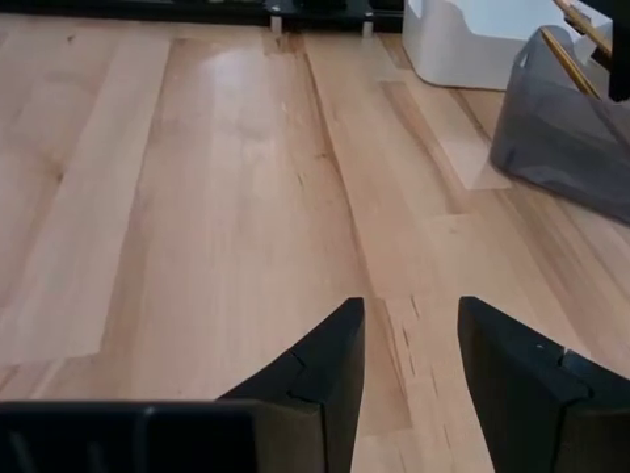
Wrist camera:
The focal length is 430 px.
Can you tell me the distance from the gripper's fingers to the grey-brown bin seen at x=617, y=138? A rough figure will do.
About 24 centimeters
